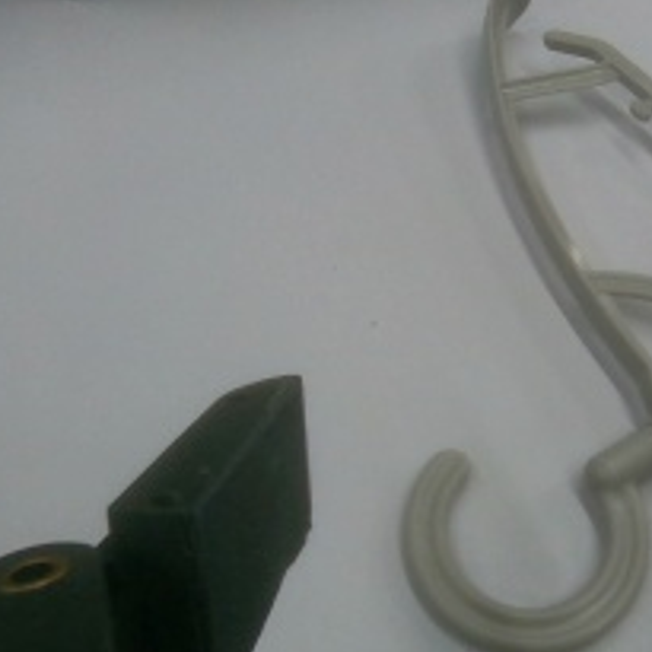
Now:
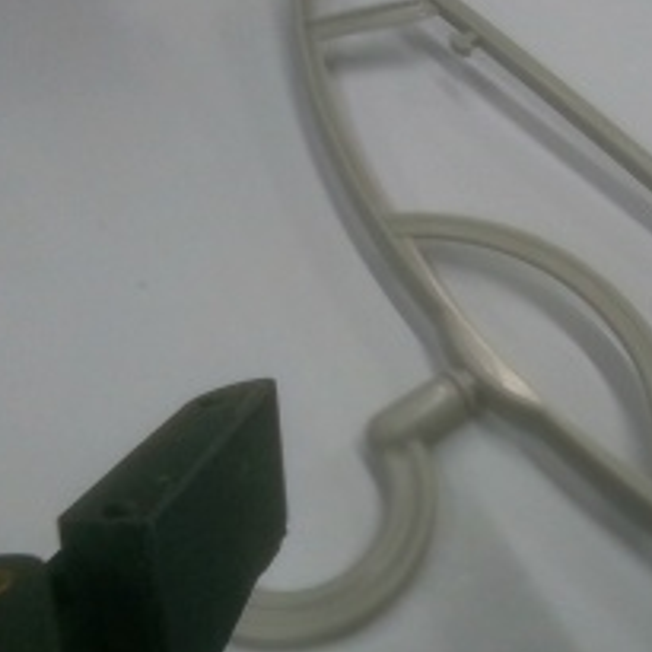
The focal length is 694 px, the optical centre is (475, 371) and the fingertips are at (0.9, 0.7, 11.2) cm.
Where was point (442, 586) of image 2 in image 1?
out of view
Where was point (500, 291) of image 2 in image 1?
out of view
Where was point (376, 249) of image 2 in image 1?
[576, 302]
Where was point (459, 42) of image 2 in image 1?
[639, 109]
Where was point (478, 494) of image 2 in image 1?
out of view
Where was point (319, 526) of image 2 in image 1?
[543, 552]
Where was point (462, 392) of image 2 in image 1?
out of view
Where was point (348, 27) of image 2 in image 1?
[536, 89]
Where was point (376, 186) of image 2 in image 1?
[573, 243]
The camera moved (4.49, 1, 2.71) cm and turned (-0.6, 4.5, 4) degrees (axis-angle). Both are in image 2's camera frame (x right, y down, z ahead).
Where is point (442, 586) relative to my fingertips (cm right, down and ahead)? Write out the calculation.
In image 1: out of view, so can't triangulate
Depth by eye ≈ 15.9 cm
Right of the camera = (x - centre x) × depth / focal length = (442 - 475) × 15.9 / 694 = -0.8 cm
Down from the camera = (y - centre y) × depth / focal length = (586 - 371) × 15.9 / 694 = 4.9 cm
Offset = (right, down, depth) - fingertips = (-0.8, 4.9, 15.9) - (0.9, 0.7, 11.2) = (-1.7, 4.2, 4.7) cm
Between the fingers? no
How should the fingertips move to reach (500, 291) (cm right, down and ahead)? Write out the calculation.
In image 1: out of view, so can't triangulate
Depth by eye ≈ 21.1 cm
Right of the camera = (x - centre x) × depth / focal length = (500 - 475) × 21.1 / 694 = 0.8 cm
Down from the camera = (y - centre y) × depth / focal length = (291 - 371) × 21.1 / 694 = -2.4 cm
Offset = (right, down, depth) - fingertips = (0.8, -2.4, 21.1) - (0.9, 0.7, 11.2) = (-0.1, -3.1, 9.9) cm
Between the fingers? no
